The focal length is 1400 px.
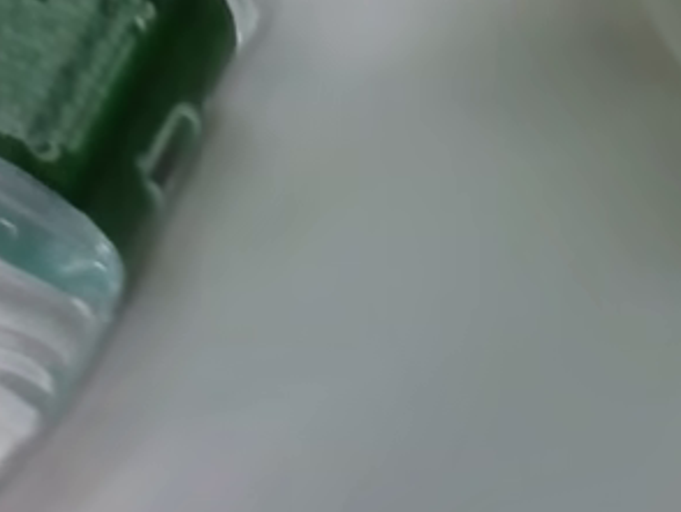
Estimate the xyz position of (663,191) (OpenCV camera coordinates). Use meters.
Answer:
(0.062, -0.013, 0.265)

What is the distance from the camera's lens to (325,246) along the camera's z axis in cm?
27.3

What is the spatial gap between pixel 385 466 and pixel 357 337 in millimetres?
27

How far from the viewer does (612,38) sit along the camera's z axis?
0.29 m

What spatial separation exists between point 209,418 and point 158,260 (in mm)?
37

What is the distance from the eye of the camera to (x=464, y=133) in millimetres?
281

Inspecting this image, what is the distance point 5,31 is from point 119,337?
6.3 cm

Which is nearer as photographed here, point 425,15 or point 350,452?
point 350,452

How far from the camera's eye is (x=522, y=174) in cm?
27.3

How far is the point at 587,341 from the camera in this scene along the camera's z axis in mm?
252

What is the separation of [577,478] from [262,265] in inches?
2.97

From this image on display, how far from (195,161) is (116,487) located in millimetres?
70

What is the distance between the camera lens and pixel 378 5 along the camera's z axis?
0.30 m

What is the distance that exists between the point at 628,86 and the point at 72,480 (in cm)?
13.0

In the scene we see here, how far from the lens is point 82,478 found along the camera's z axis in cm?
25.8

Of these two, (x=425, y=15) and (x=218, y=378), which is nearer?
(x=218, y=378)

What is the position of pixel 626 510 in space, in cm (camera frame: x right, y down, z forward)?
(4.8, 4.3, 23.4)

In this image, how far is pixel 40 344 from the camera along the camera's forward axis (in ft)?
0.80

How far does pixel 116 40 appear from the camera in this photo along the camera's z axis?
0.25 metres

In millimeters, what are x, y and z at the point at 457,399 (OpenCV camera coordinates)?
(21, 26, 251)

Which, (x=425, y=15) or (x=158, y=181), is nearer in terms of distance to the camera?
(x=158, y=181)
